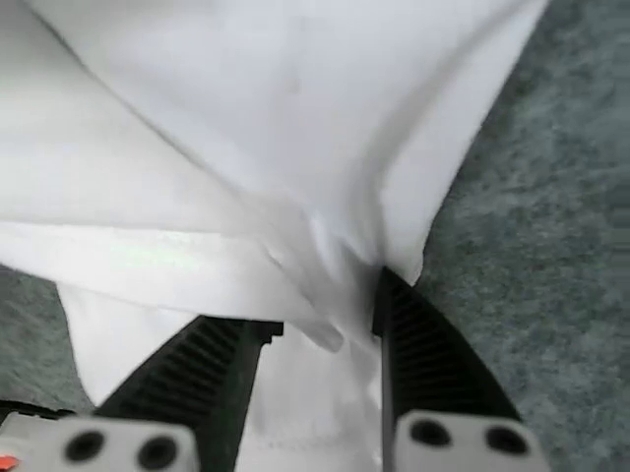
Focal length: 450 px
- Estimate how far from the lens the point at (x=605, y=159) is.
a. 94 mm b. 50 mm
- a
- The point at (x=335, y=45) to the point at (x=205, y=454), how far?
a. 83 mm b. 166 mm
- a
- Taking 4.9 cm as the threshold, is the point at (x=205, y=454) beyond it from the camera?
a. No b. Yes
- b
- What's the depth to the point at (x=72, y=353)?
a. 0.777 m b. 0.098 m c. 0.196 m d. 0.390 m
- c
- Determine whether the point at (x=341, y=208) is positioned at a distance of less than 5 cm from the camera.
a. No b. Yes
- a
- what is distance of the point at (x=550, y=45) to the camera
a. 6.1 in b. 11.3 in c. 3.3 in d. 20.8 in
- c
